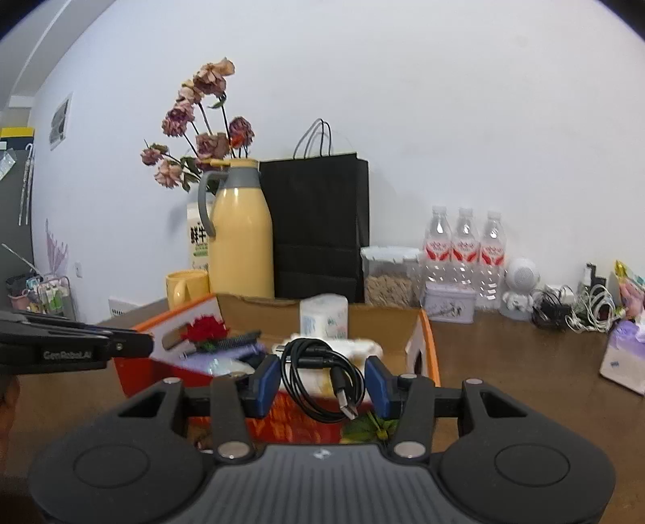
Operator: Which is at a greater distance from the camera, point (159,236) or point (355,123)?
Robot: Point (159,236).
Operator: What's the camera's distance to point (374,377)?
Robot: Roughly 4.3 in.
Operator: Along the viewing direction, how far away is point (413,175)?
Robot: Roughly 25.0 in.
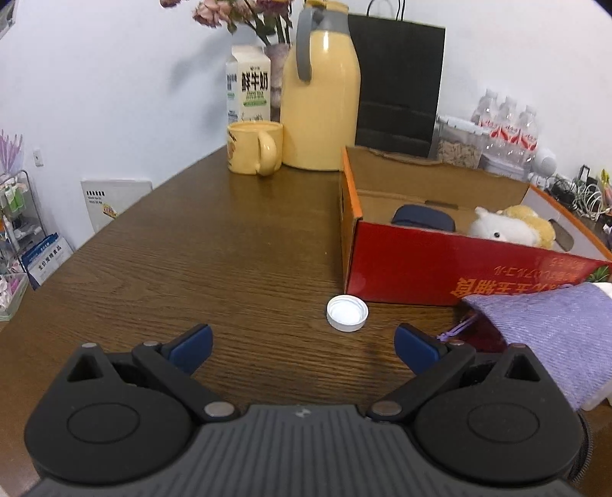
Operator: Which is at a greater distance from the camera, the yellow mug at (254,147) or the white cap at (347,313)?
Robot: The yellow mug.
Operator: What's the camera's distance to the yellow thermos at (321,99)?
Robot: Roughly 16.2 in.
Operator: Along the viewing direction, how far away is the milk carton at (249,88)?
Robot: Roughly 19.1 in.
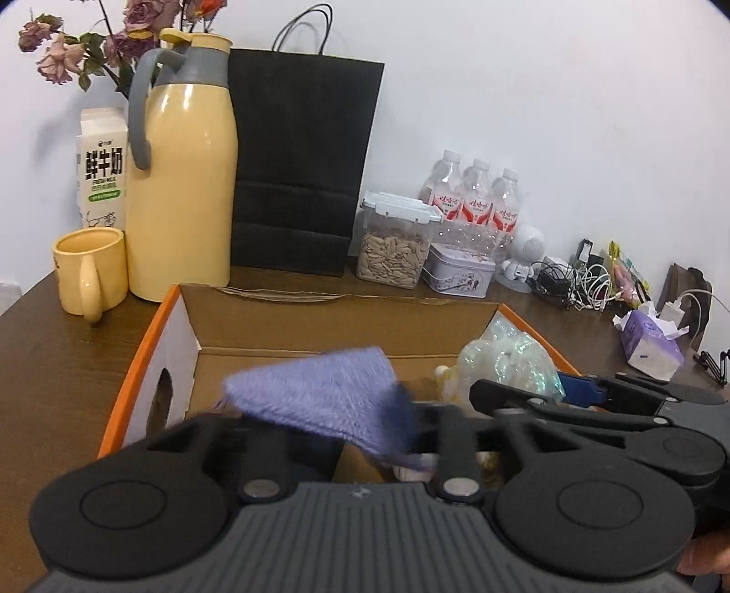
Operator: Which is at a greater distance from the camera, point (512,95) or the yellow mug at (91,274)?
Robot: Point (512,95).
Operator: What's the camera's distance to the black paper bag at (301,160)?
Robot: Roughly 17.4 in.
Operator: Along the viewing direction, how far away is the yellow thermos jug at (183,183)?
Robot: Roughly 12.0 in.
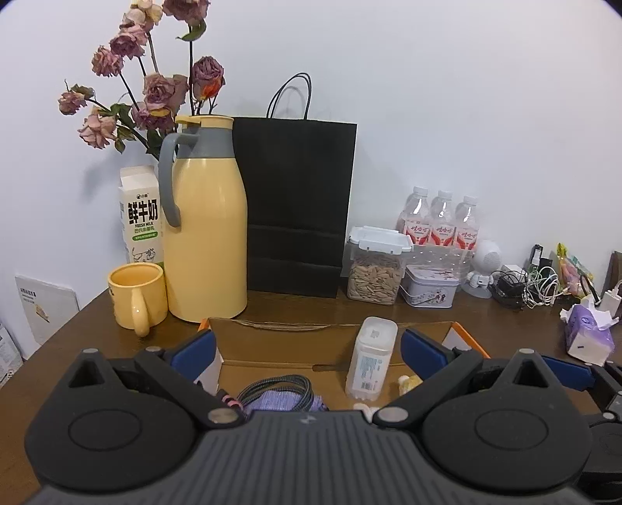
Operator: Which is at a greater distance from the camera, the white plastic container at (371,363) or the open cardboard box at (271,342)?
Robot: The open cardboard box.
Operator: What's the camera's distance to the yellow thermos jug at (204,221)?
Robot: Roughly 15.1 in.
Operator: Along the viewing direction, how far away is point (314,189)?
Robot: Roughly 19.8 in.
